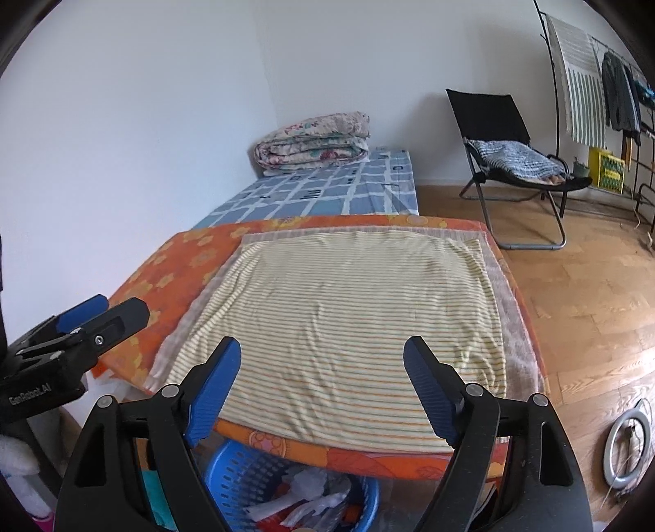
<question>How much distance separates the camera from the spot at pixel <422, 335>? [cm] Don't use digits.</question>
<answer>Thirty-five centimetres</answer>
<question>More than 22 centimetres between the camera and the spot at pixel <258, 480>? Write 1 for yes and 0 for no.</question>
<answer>1</answer>
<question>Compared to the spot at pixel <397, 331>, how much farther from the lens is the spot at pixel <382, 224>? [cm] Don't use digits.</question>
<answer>Thirty-one centimetres</answer>
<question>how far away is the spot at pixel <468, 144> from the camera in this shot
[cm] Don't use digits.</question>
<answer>One hundred eleven centimetres</answer>
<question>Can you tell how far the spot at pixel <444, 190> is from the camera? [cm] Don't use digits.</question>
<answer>One hundred sixty-one centimetres</answer>
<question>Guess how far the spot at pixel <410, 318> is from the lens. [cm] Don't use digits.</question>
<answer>Thirty-eight centimetres</answer>
